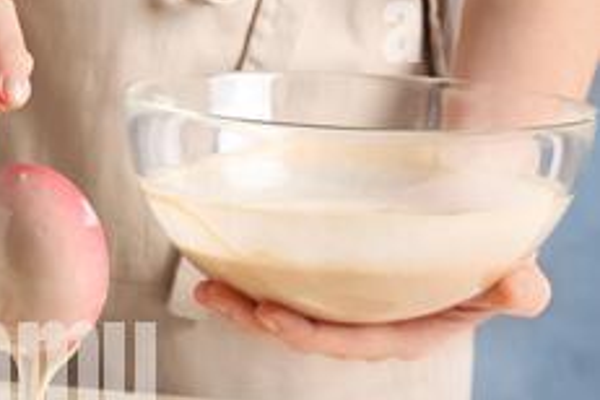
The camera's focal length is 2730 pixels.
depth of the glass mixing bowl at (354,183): 45 in
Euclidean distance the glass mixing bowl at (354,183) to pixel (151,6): 8 in
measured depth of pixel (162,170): 46 in
